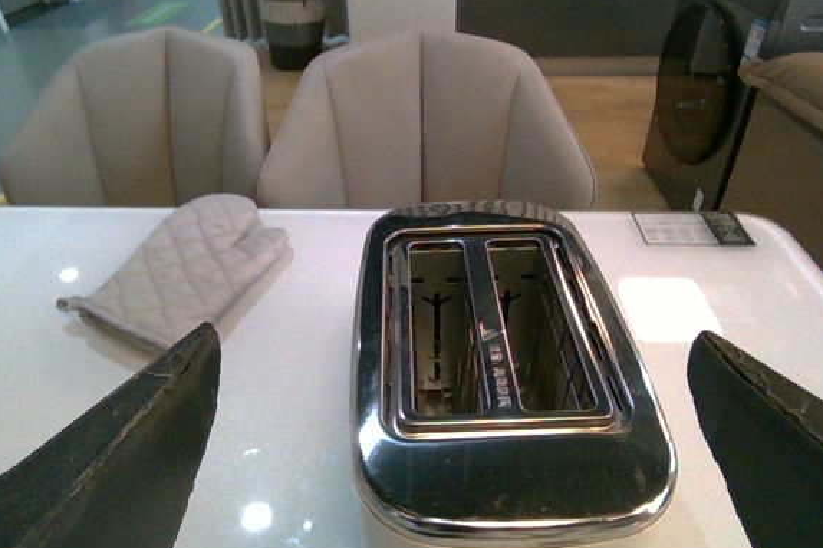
The fingertips would come level with the toaster at column 507, row 445 after a forward move of 9.4cm.
To center on the toaster at column 507, row 445, the arm must translate right.
